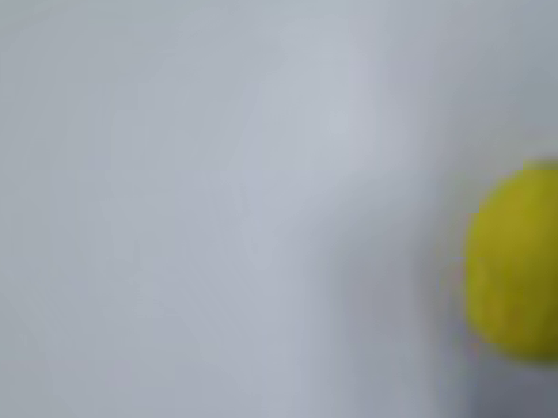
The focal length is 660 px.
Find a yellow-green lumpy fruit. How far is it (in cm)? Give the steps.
Position in the image: (550, 262)
Edges: (549, 162), (549, 363)
Span in pixels = 363 − 162 = 201 px
Physical span ≈ 7.1 cm
Depth = focal length × physical span ÷ span in pixels = 660 × 7.1 ÷ 201 = 23.3 cm
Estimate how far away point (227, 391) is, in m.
0.32
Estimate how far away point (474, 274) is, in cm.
23.5
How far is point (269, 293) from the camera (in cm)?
30.7
